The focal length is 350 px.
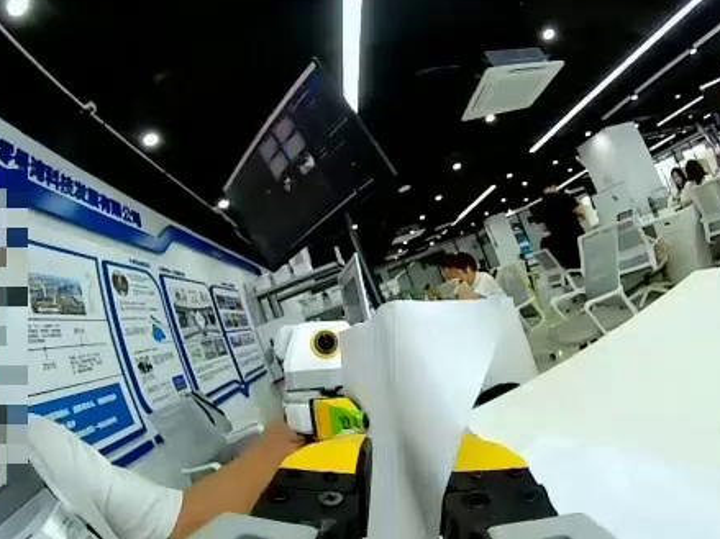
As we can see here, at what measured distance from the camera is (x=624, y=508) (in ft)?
0.59

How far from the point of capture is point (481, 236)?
17.069ft

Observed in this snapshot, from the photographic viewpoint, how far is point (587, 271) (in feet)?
6.37

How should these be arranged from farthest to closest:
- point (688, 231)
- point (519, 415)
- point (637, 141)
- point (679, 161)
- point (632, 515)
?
point (637, 141), point (679, 161), point (688, 231), point (519, 415), point (632, 515)

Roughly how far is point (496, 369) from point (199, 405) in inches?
76.64

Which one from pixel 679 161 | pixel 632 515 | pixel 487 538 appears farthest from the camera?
pixel 679 161

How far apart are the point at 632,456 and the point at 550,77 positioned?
362.6cm

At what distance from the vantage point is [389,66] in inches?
105.68

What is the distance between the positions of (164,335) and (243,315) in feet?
6.70

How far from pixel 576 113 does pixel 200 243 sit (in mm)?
5595

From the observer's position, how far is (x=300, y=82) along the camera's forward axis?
0.76 metres

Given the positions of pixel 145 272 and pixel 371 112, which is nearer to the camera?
pixel 145 272

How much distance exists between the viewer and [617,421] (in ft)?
1.03

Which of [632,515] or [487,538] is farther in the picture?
[632,515]

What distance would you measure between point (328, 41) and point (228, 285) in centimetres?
312.2

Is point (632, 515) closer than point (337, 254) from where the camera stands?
Yes

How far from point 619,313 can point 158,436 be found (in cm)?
290.1

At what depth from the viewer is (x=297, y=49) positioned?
2.17 m

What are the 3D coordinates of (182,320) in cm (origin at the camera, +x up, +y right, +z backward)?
(-42.0, -154.4, -269.0)

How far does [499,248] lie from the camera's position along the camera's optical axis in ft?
16.73

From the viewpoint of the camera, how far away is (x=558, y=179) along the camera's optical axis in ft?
17.04

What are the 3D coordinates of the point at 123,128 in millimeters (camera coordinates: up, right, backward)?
(1111, -1905, -2098)

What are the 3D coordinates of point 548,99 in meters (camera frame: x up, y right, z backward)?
(2.366, 2.473, -3.758)
